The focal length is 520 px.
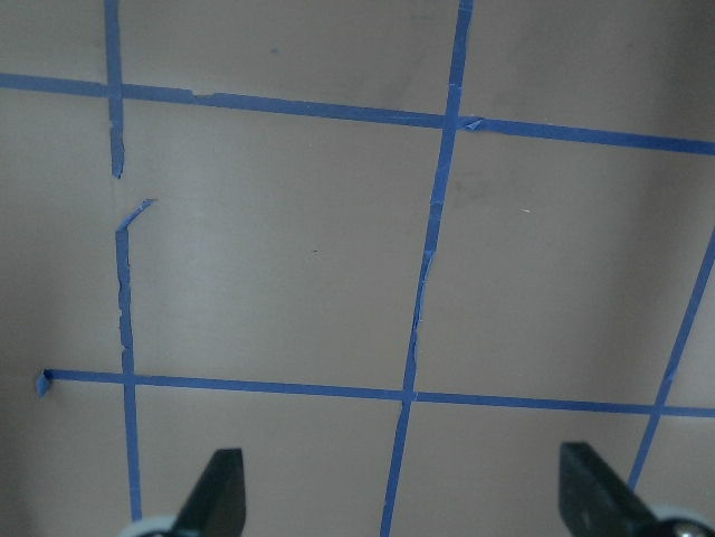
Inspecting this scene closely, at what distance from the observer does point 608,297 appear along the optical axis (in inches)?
17.35

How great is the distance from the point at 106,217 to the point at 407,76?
250mm

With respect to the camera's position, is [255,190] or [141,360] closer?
[255,190]

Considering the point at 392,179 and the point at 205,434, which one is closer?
the point at 392,179

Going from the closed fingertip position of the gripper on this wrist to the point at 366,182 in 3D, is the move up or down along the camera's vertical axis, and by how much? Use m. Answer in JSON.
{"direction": "up", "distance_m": 0.125}

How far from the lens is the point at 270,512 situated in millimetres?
505

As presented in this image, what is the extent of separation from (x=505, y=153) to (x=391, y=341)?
179 mm

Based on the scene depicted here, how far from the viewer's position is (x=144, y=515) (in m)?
0.499

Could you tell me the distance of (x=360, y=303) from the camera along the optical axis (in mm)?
433

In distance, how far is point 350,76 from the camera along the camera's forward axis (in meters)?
0.371

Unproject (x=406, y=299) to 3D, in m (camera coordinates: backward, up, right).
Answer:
(-0.433, -0.024, 0.039)

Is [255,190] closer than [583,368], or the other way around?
[255,190]

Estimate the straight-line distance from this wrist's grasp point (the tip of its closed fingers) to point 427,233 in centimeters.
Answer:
27.2

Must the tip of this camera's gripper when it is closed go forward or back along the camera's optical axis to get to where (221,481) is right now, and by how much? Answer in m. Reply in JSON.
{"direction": "back", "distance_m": 0.035}

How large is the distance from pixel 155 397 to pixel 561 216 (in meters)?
0.376

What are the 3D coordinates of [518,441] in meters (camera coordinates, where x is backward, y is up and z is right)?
(-0.488, -0.161, 0.151)

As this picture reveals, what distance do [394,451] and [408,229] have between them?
0.215 m

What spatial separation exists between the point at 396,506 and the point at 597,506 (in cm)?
42.6

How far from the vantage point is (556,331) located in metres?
0.450

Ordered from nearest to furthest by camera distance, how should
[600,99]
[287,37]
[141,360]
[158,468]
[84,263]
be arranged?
[287,37]
[600,99]
[84,263]
[141,360]
[158,468]

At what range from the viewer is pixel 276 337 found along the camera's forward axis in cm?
44.0

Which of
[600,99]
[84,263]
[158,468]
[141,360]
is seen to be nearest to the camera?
[600,99]

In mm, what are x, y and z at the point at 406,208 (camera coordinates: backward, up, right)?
(-407, 48, 37)

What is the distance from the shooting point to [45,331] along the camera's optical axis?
429 mm

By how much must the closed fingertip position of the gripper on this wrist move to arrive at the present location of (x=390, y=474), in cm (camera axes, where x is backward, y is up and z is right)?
(-33.5, -13.7, 1.8)

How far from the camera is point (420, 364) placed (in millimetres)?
455

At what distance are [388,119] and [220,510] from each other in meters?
0.315
